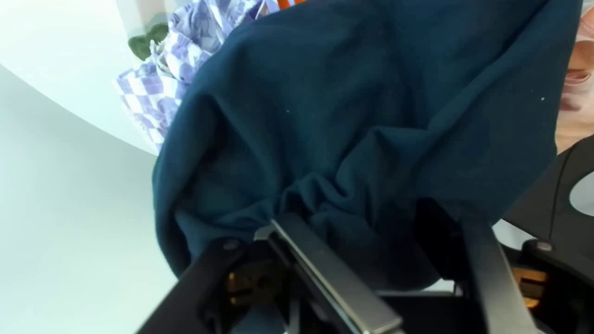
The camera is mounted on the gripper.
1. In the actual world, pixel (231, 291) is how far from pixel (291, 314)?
2.3 cm
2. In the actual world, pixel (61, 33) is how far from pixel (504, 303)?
60.1 cm
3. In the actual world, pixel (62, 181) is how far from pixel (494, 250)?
106.2 cm
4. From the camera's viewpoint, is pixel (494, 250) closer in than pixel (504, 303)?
no
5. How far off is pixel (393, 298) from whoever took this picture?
9.4 cm
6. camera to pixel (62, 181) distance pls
91.3 cm
